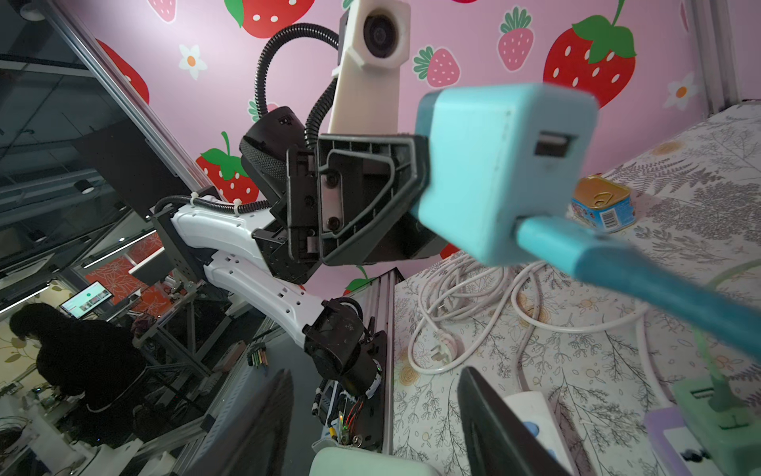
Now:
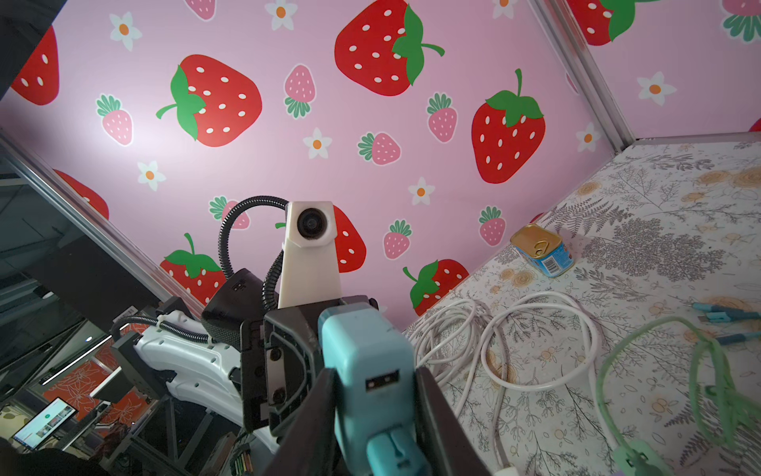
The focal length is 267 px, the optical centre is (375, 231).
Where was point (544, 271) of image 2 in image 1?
[599, 224]
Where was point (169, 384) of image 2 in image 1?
[206, 268]
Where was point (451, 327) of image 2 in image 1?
[479, 269]
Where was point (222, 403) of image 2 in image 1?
[252, 290]
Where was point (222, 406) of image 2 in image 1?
[251, 292]
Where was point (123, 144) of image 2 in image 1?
[166, 21]
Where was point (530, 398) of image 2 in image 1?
[561, 339]
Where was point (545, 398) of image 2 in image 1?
[580, 341]
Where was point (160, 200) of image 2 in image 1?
[200, 91]
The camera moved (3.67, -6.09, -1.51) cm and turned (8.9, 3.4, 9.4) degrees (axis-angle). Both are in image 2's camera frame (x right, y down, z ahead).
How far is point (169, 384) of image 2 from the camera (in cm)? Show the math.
Same point in image 1: (206, 268)
Lens distortion: small, but non-square pixels can throw off triangulation
Depth by eye ≈ 40.0 cm
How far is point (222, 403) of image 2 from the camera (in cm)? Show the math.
Same point in image 1: (252, 290)
Lens distortion: small, but non-square pixels can throw off triangulation
Depth by eye ≈ 38.0 cm
